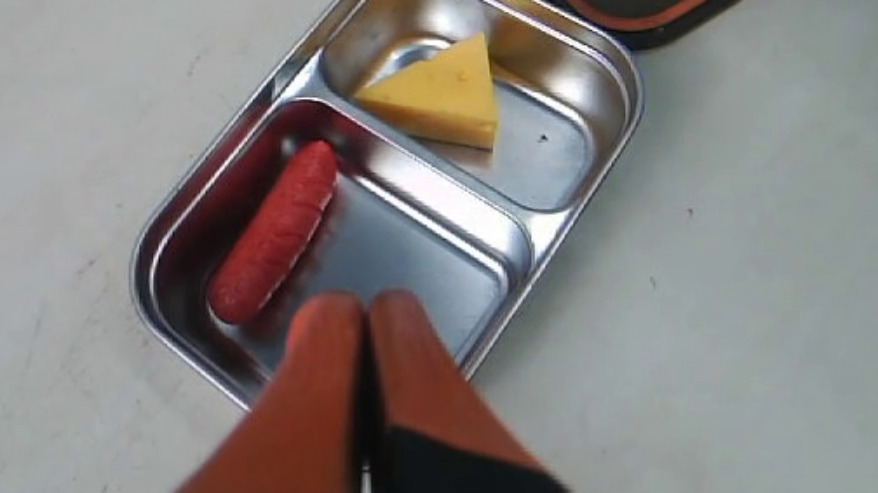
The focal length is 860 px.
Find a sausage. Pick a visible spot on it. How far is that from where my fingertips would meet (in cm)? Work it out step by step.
Where the fingertips would meet: at (366, 359), depth: about 12.0 cm
Sausage: at (284, 222), depth: about 40.0 cm
Forward = object depth - fingertip depth = 40.0 - 12.0 = 28.0 cm
Right of the fingertips: about -3.4 cm
Down from the fingertips: about 1.1 cm
Straight-line distance = sqrt(forward^2 + right^2 + down^2) = sqrt(28.0^2 + (-3.4)^2 + 1.1^2) = 28.2 cm
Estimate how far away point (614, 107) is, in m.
0.398
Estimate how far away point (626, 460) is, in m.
0.362
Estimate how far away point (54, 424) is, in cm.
40.3
